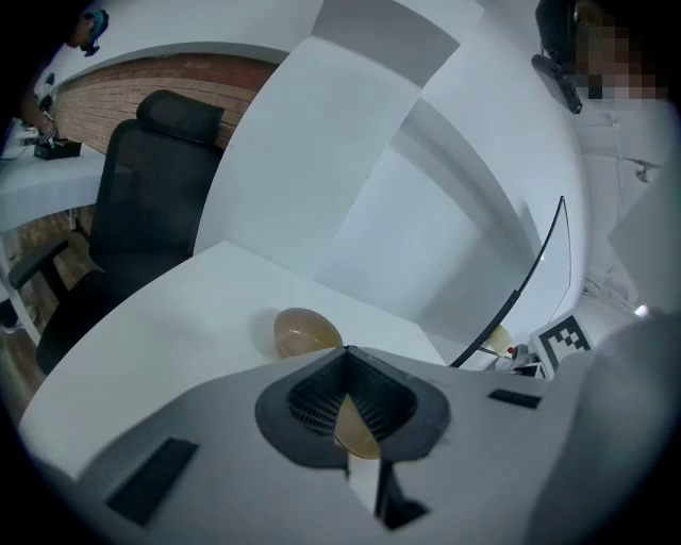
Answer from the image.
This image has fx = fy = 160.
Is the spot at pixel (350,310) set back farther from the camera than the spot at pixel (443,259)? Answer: no
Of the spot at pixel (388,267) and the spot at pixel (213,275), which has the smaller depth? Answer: spot at pixel (213,275)
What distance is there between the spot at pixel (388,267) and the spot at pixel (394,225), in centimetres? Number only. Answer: 19.0
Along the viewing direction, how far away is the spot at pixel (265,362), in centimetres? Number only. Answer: 19.7
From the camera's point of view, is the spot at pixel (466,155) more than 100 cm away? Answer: no
